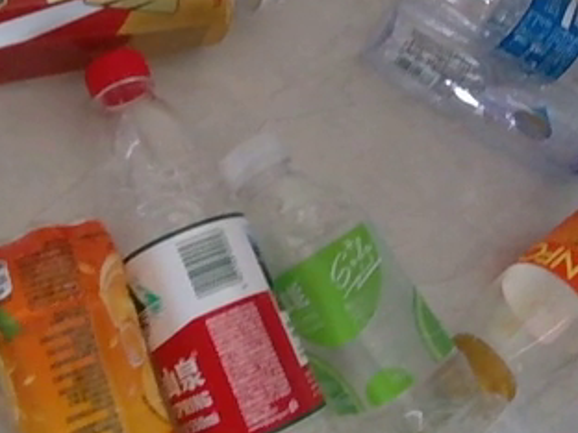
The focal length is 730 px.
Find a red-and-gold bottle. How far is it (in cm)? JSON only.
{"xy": [87, 0], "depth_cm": 34.7}
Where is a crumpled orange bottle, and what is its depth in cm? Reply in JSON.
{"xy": [69, 376], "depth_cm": 27.2}
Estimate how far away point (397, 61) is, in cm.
43.9
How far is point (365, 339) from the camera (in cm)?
32.3
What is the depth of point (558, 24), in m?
0.463
